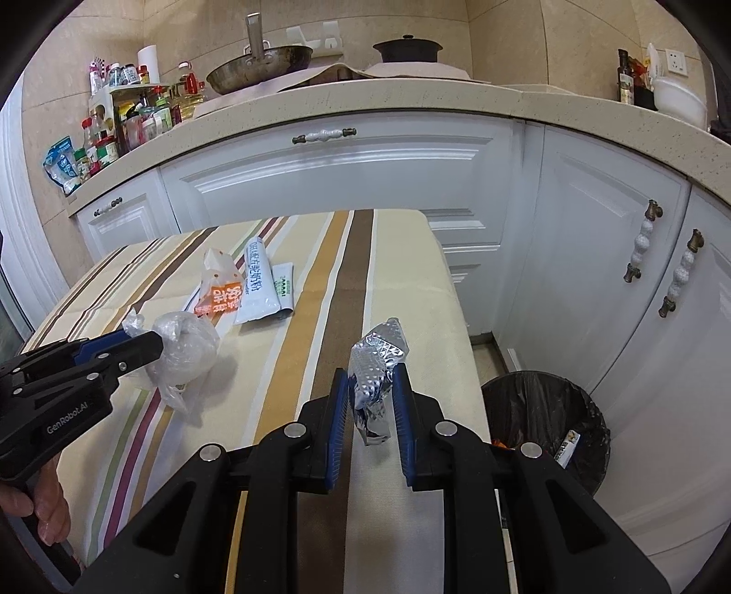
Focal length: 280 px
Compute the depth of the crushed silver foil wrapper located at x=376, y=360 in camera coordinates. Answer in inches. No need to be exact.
It's roughly 5 inches from the lens.
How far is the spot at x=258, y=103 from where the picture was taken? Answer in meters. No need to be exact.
Depth: 0.38 meters.
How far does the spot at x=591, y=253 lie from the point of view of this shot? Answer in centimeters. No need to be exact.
I'd estimate 35 centimeters.
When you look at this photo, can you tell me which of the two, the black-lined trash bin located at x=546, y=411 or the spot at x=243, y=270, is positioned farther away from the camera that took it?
The more distant is the black-lined trash bin located at x=546, y=411.
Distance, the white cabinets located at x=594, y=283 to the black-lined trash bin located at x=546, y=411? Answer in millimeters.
Just about 234 millimeters.
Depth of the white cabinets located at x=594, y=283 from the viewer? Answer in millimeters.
The depth is 351 millimeters.
